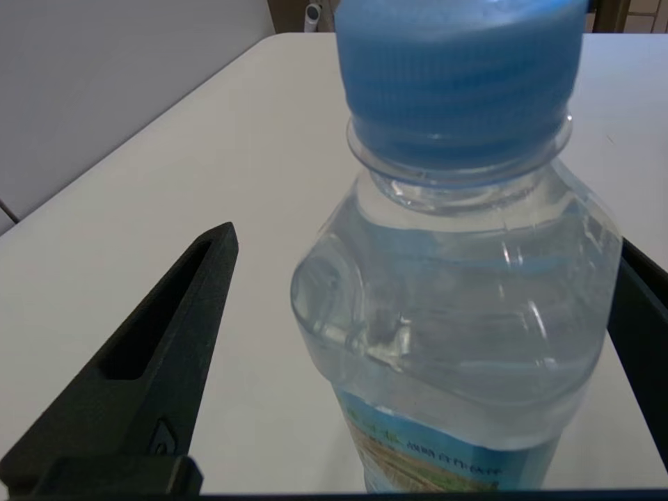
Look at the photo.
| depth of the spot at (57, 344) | 10.8 inches. |
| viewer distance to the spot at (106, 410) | 2.8 inches. |
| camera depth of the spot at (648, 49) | 16.0 inches. |
